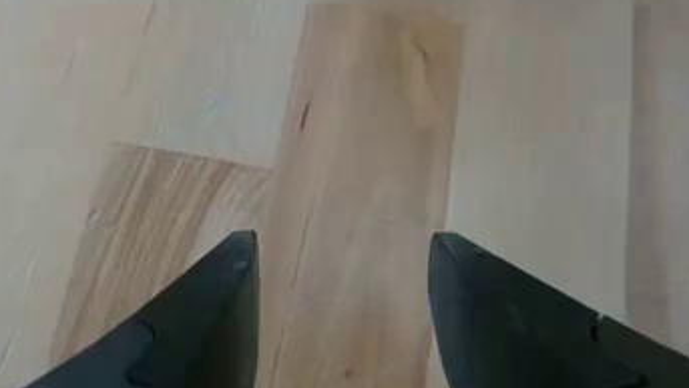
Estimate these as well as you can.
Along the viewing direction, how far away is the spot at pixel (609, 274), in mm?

About 162 mm from the camera.

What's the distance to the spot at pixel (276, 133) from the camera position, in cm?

Close to 16.5 cm.

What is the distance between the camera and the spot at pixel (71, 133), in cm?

Looks like 16.1 cm.

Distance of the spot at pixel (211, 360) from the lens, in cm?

That's 6.9 cm.

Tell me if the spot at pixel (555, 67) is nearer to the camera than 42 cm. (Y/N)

Y

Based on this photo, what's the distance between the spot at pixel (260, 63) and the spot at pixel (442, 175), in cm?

approx 5.5 cm

